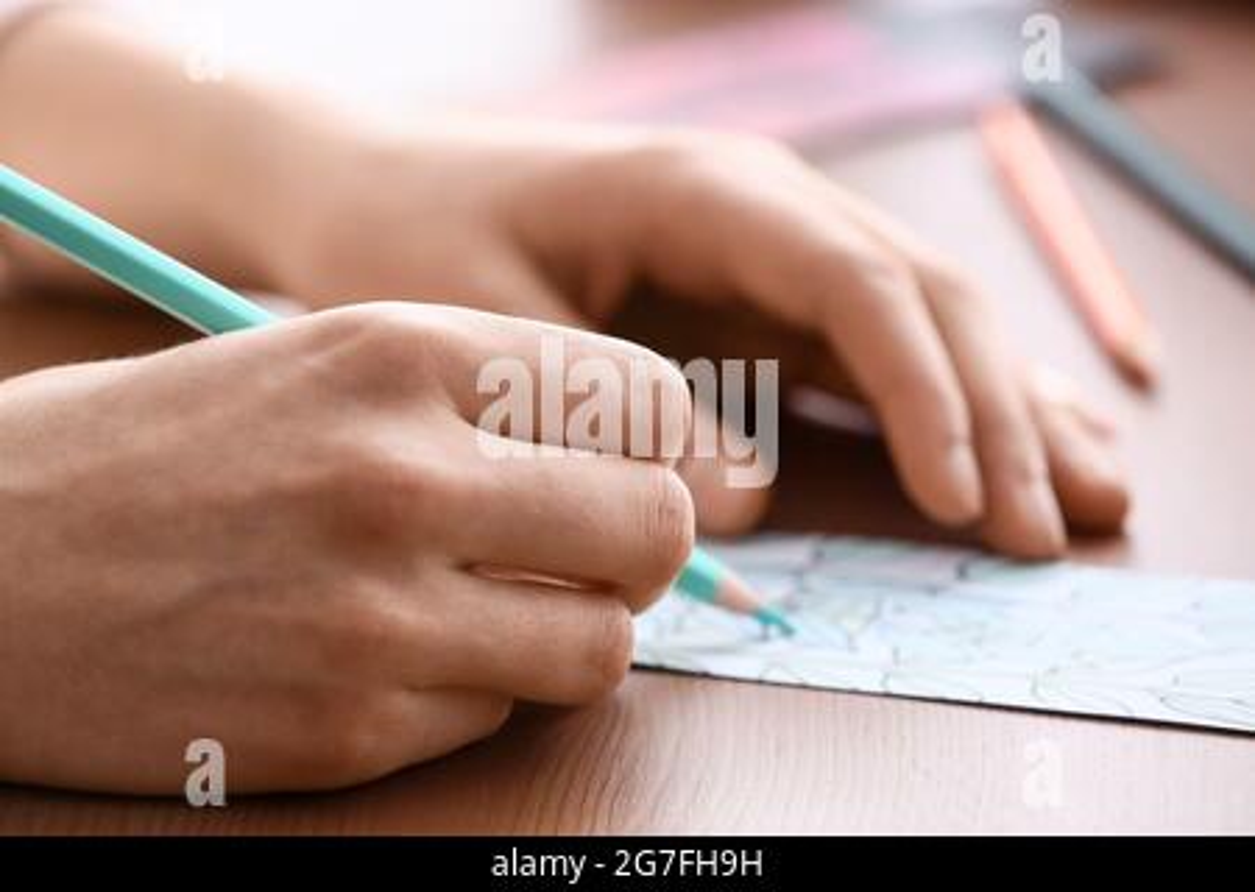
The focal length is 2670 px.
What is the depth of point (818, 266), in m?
0.59
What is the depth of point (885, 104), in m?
0.81
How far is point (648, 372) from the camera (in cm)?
49.4
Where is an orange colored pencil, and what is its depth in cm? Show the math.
Position in the image: (1069, 241)
Edges: (994, 107), (1153, 383)
Apparent size = sqrt((1153 - 994)**2 + (383 - 107)**2) = 319 px
True size ~ 8.5 cm
Distance = focal length * true size / apparent size = 2670 * 8.5 / 319 = 71.1 cm
